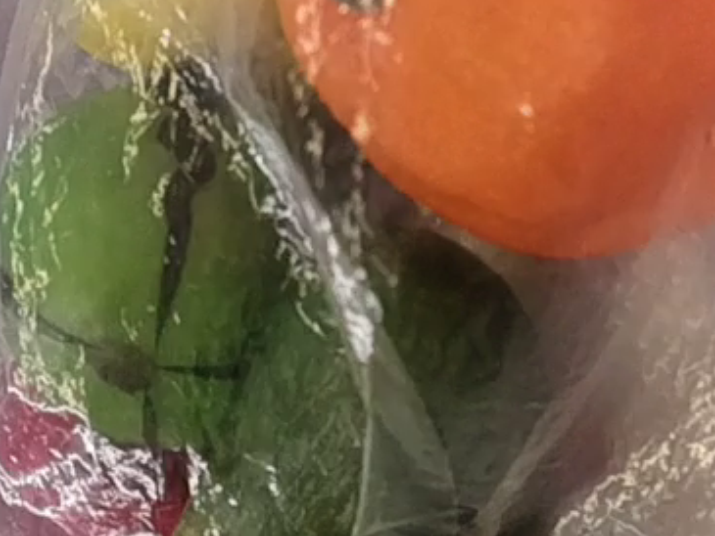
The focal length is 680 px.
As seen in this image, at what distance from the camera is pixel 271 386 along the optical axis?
95mm

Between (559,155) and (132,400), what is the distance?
2.79 inches

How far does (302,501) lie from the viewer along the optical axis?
9.3 cm

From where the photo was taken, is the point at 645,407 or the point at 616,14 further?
the point at 645,407

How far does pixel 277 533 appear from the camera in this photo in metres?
0.094

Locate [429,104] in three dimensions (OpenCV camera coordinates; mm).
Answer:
(8, -18, 74)

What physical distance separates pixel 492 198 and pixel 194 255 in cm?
4.5

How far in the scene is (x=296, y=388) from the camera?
0.095m

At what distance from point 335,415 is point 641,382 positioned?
52mm

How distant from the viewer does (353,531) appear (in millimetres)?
93

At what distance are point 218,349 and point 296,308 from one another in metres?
0.013

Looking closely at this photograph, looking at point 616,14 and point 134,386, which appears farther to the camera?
point 134,386

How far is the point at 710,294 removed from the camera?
99 millimetres

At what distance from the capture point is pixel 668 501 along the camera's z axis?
0.333ft

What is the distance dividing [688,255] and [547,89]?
2.01 inches

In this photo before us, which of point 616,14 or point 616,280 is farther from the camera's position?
point 616,280

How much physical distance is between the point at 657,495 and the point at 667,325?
0.030 metres

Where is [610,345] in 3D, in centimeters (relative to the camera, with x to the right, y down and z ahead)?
(4.3, 1.3, 10.9)

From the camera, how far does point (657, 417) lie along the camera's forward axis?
10.4 cm

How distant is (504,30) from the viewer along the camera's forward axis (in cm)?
6.7

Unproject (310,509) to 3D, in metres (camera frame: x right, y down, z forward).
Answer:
(-0.007, 0.035, 0.093)
